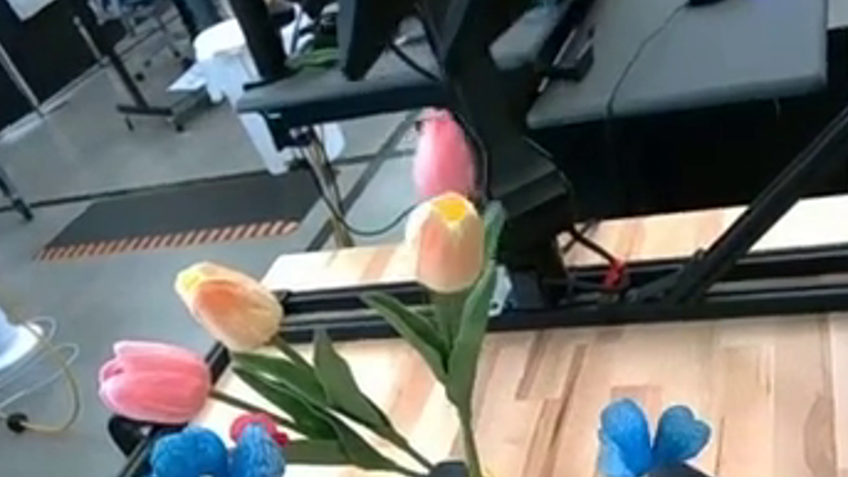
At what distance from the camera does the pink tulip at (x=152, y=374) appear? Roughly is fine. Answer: 0.35m
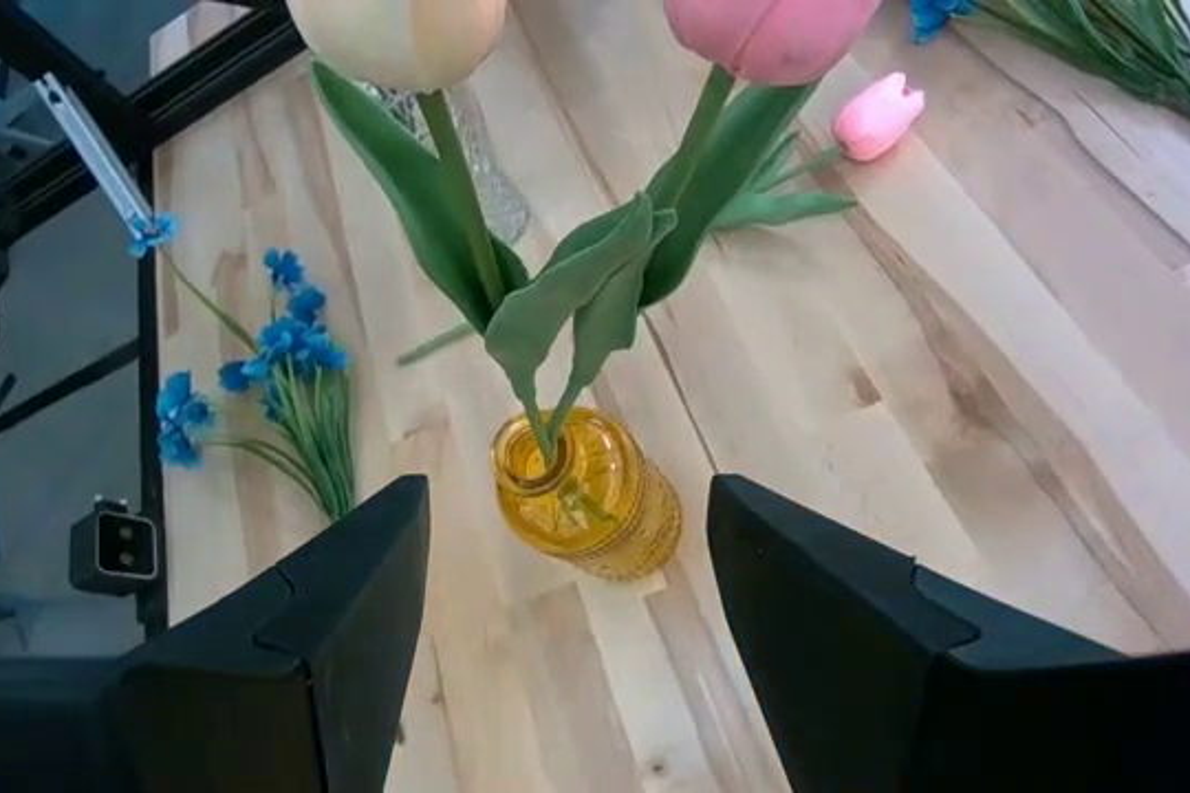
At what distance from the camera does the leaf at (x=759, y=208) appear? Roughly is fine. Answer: 0.40m
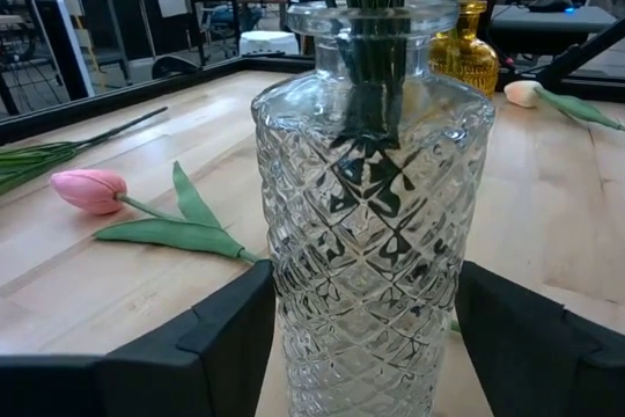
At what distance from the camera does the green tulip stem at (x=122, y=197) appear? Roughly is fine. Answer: 0.26m
